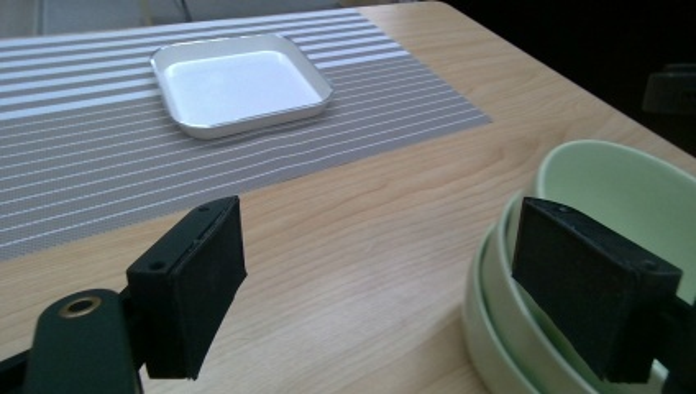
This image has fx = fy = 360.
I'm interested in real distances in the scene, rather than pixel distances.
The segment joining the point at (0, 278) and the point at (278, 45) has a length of 327mm.
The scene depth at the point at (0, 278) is 206mm.
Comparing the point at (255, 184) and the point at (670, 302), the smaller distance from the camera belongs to the point at (670, 302).
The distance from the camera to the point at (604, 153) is 170mm.
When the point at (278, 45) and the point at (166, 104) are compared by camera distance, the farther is the point at (278, 45).
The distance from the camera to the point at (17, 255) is 217mm.
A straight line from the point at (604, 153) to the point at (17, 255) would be 335mm long.
